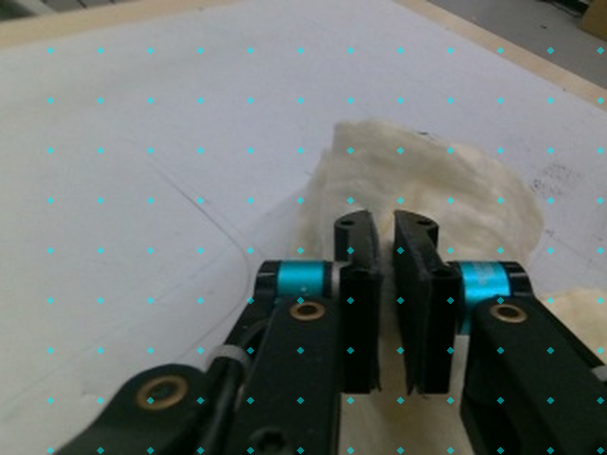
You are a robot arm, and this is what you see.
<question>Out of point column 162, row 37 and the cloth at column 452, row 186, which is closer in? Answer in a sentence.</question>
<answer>Checking point column 162, row 37 against the cloth at column 452, row 186, the one with less depth is the cloth at column 452, row 186.</answer>
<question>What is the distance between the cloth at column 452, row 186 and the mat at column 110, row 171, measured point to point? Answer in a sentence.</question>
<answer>distance from the cloth at column 452, row 186 to the mat at column 110, row 171 is roughly 159 millimeters</answer>
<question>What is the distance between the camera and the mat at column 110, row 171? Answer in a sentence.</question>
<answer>The picture puts the mat at column 110, row 171 at a depth of 207 millimeters.</answer>
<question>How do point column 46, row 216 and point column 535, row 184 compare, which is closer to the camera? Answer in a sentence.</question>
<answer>Between point column 46, row 216 and point column 535, row 184, the one that comes first in depth is point column 46, row 216.</answer>
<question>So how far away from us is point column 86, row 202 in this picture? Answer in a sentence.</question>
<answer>Point column 86, row 202 sits 193 millimeters from the camera.</answer>
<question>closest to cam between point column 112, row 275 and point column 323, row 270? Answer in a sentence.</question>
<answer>Comparing point column 112, row 275 and point column 323, row 270, the smaller distance from the camera belongs to point column 323, row 270.</answer>
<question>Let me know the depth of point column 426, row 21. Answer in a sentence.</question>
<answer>Point column 426, row 21 is at a depth of 397 millimeters.</answer>
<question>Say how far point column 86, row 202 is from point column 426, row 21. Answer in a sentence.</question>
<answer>The distance separating point column 86, row 202 and point column 426, row 21 is roughly 356 millimeters.</answer>
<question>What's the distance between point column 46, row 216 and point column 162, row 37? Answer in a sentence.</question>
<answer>Going straight from point column 46, row 216 to point column 162, row 37 covers 171 millimeters.</answer>
